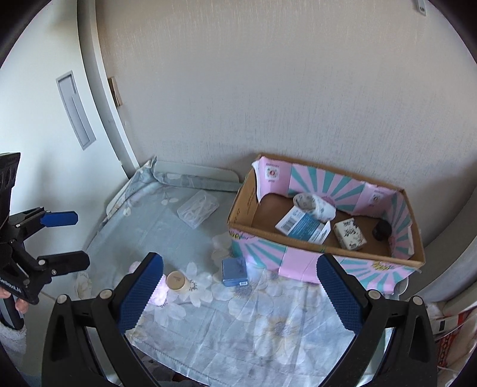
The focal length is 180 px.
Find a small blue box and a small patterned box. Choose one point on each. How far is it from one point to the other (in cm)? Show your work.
Small blue box: pixel (235, 271), depth ≈ 26.8 cm
Small patterned box: pixel (349, 234), depth ≈ 29.7 cm
Difference across the image ≈ 21.9 cm
Depth difference = 29.7 - 26.8 = 2.9 cm
Straight-line distance = sqrt(difference across the image^2 + depth difference^2) = sqrt(21.9^2 + 2.9^2) = 22.1 cm
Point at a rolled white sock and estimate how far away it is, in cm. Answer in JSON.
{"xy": [313, 205], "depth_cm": 32.0}
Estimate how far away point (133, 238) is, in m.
0.357
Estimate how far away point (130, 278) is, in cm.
7.5
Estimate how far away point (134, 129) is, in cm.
41.2
